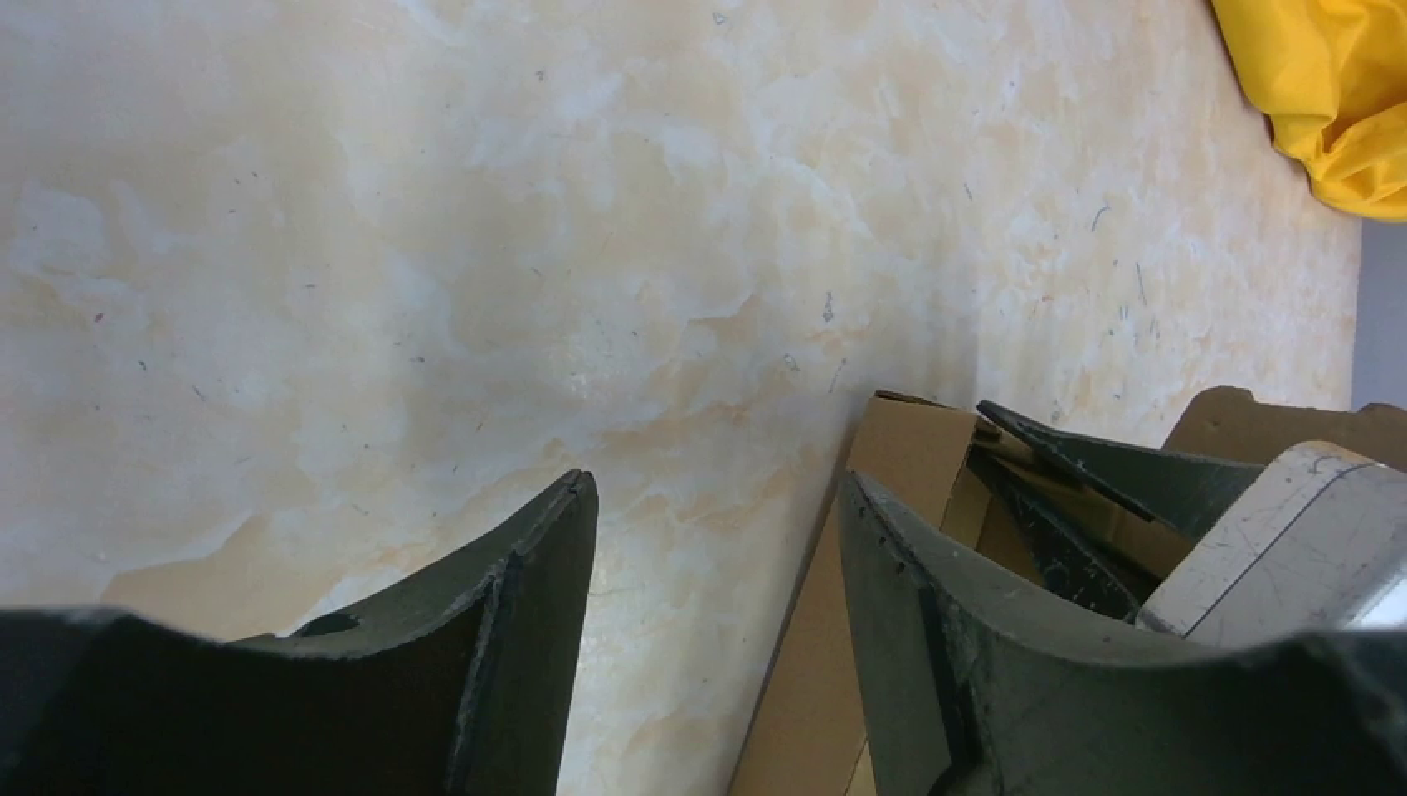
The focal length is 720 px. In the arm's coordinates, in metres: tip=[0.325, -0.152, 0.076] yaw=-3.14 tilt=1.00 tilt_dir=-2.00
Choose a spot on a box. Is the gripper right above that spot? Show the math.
Box: pixel (916, 435)
Spot straight below the gripper: (592, 466)
Gap right in the picture ~ 0.098 m
Gap up in the picture ~ 0.007 m
Picture right, in the arm's axes = (cos(yaw), sin(yaw)) = (cos(-3.14), sin(-3.14)) = (-1.000, -0.002)
Picture up, in the arm's axes = (-sin(yaw), cos(yaw)) = (0.002, -1.000)
Move = gap right * picture right + gap up * picture up = 0.098 * (-1.000, -0.002) + 0.007 * (0.002, -1.000) = (-0.098, -0.007) m
New position = tip + move = (0.325, -0.152) + (-0.098, -0.007) = (0.227, -0.159) m
Length of the move = sqrt((-0.098)**2 + (-0.007)**2) = 0.098 m
Lined up (within 0.02 m)? 0.098 >= 0.02, so no
